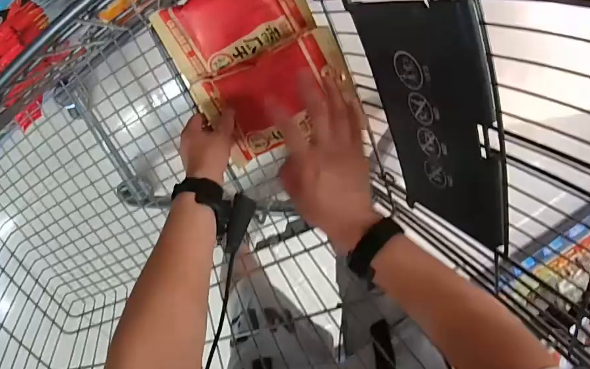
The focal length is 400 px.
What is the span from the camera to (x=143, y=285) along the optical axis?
1.152 feet

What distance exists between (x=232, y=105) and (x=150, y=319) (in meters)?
0.32

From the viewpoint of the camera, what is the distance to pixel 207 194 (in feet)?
1.48

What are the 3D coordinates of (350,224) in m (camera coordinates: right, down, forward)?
(0.055, 0.039, 0.396)

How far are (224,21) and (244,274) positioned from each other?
1.300 ft

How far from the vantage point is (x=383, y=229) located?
410mm

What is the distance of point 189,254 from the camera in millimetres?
386

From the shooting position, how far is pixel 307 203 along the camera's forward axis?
1.372 feet

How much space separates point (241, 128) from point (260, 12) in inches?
6.48

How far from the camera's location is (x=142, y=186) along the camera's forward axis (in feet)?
2.05

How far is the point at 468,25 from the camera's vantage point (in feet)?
0.90

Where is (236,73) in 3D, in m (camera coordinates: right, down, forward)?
(-0.075, -0.148, 0.520)

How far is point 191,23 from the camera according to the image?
0.51 m

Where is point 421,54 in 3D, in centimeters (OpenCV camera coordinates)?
(11.6, -11.7, 33.9)

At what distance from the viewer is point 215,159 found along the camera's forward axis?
19.15 inches
